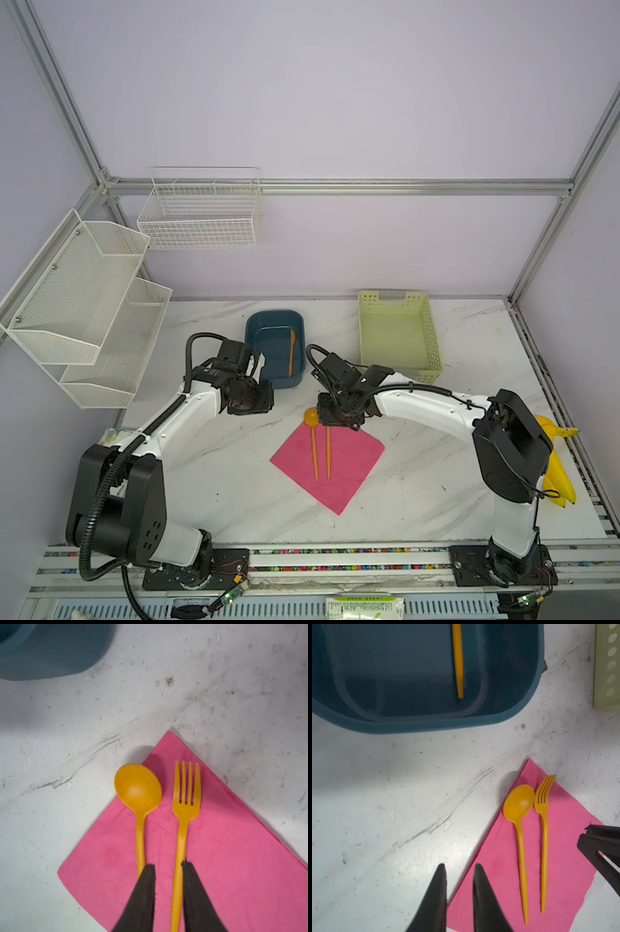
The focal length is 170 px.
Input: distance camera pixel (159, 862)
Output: Approximately 16.1 cm.
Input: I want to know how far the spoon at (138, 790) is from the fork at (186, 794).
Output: Around 3.9 cm, point to point.
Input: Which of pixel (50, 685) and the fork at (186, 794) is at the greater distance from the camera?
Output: Pixel (50, 685) lies farther out.
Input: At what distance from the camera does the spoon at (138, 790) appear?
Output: 14.4 cm.
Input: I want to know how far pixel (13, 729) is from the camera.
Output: About 19.8 cm.
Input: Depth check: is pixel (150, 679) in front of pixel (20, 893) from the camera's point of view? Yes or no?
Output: Yes.
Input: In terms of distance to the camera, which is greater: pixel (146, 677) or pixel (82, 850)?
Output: That's pixel (82, 850).
